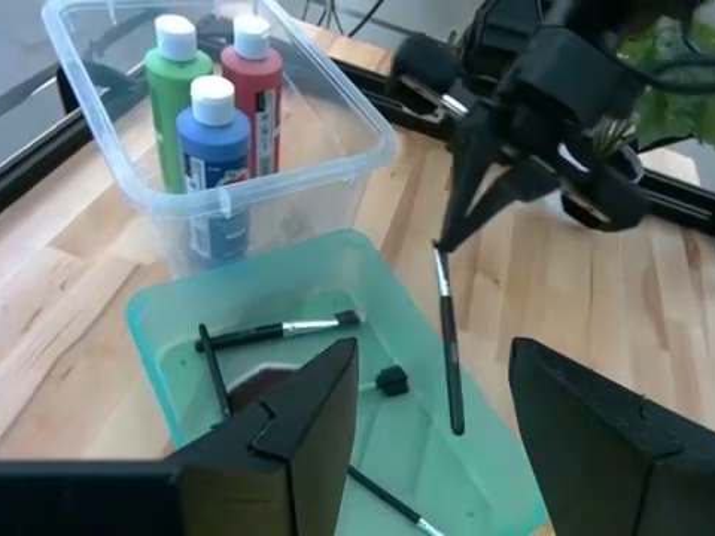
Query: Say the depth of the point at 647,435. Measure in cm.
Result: Approximately 6.0 centimetres.
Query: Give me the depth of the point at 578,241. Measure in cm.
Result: It's 55.2 centimetres away.
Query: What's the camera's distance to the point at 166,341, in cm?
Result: Somewhere near 38.6 centimetres.
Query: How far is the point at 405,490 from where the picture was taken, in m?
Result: The point at 405,490 sits about 0.345 metres away.
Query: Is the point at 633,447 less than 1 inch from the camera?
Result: nope
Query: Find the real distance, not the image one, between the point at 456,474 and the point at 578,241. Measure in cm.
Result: The distance is about 32.9 centimetres.
